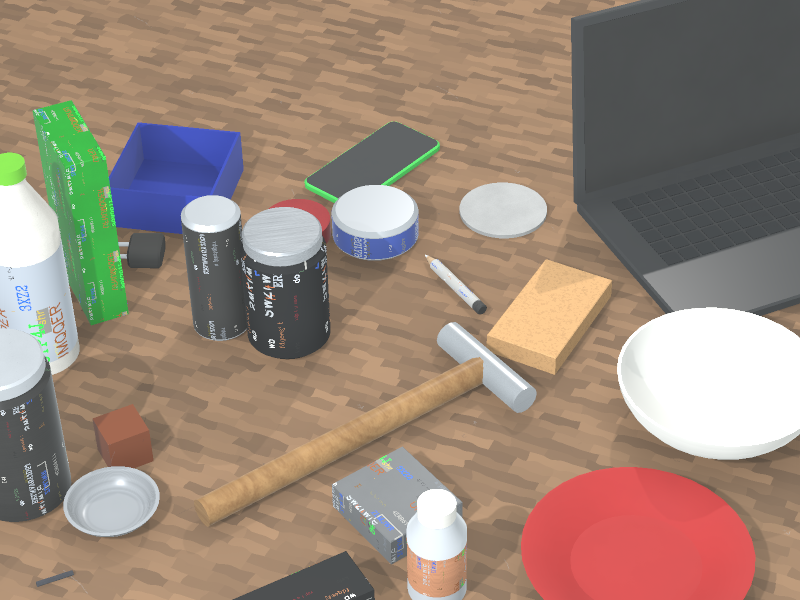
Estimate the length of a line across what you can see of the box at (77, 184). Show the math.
Physical size ≈ 20.6 cm
Endpoints: (63, 102), (101, 321)
Apparent size = √((101 - 63)² + (321 - 102)²) = 222 px
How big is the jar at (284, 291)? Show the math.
Physical size ≈ 13.8 cm
Endpoints: (281, 207), (288, 358)
Apparent size = √((288 - 281)² + (358 - 207)²) = 151 px
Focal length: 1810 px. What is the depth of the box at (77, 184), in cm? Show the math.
Distance = focal length × physical size / apparent size = 1810 × 20.6 / 222 = 168.0 cm
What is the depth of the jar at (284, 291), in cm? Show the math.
Distance = focal length × physical size / apparent size = 1810 × 13.8 / 151 = 165.4 cm
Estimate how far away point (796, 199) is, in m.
1.808
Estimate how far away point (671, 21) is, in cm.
174.6
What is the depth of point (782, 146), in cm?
187.8
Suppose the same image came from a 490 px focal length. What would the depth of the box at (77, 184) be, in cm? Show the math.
Distance = focal length × physical size / apparent size = 490 × 20.6 / 222 = 45.5 cm
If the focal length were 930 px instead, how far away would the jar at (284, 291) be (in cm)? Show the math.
Distance = focal length × physical size / apparent size = 930 × 13.8 / 151 = 85.0 cm
